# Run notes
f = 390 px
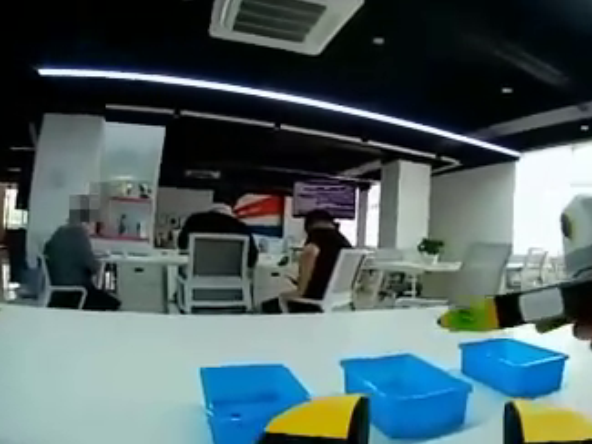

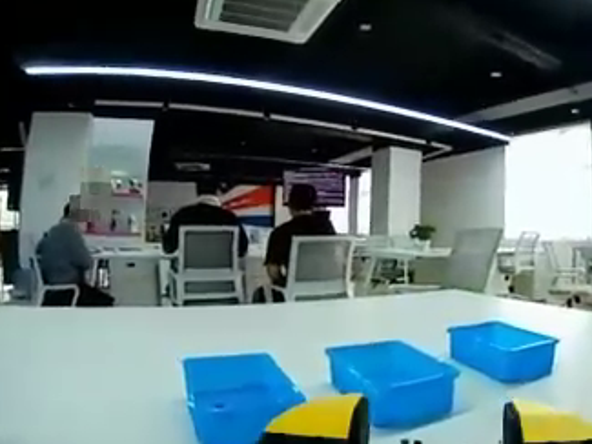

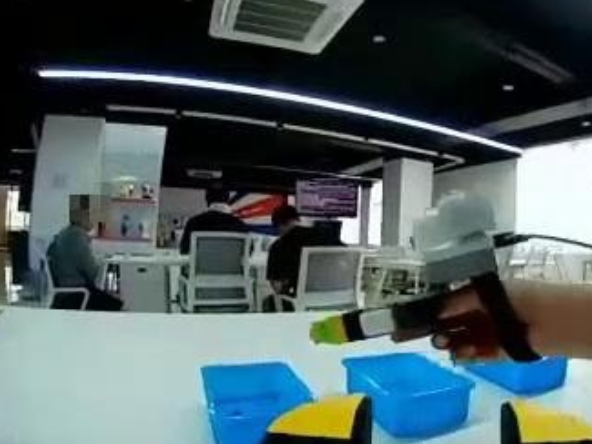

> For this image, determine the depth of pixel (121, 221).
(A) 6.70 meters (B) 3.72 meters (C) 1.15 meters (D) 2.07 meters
B
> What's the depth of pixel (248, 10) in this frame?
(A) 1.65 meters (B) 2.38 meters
B
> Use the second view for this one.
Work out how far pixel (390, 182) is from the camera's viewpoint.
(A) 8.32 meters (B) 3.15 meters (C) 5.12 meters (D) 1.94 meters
C
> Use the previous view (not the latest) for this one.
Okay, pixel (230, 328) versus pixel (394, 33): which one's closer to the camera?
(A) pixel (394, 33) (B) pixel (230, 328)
B
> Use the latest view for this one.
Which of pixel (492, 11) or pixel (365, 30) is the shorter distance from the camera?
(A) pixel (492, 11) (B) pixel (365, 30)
A
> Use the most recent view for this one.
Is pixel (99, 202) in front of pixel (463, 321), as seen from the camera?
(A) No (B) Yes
A
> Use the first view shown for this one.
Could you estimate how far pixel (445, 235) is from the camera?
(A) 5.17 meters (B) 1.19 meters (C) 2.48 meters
A
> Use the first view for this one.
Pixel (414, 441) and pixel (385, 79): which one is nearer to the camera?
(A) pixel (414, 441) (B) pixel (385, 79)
A
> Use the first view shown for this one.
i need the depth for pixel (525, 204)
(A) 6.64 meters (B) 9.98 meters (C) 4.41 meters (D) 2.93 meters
C
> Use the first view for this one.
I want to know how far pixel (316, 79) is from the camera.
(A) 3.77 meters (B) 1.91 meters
A
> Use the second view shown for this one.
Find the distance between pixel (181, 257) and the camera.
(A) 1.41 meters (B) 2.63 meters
B
